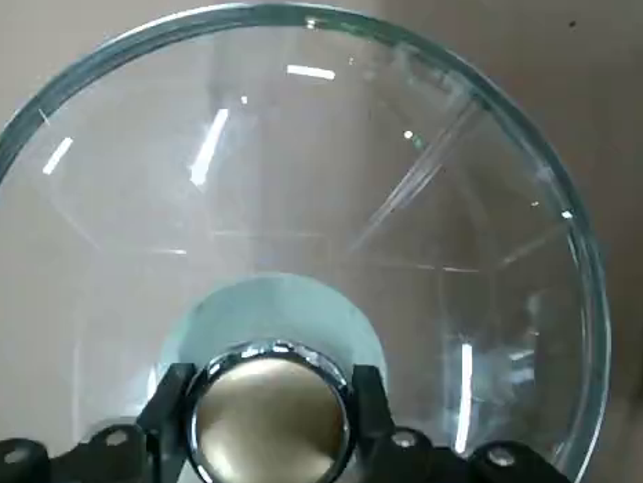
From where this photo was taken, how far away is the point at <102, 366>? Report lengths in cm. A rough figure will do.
30
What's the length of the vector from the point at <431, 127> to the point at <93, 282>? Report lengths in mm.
192
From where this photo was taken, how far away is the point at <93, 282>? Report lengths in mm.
279
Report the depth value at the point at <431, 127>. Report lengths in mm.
265
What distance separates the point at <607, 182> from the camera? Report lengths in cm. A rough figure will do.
34
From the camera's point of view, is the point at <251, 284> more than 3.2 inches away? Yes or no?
yes
